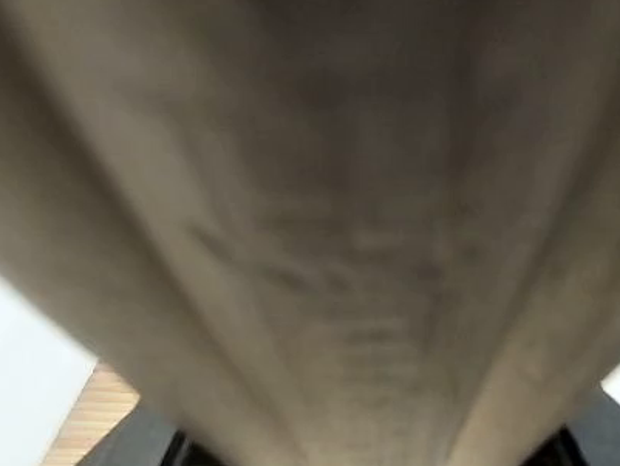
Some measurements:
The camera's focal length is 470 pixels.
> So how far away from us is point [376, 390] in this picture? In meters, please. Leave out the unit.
0.050
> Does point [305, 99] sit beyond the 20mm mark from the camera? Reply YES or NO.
YES
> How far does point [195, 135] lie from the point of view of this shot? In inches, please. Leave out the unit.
1.5
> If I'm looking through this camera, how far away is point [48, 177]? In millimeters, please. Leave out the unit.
41
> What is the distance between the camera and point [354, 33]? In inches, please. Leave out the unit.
1.4
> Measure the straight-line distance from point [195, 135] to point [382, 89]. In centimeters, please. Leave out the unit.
1.5
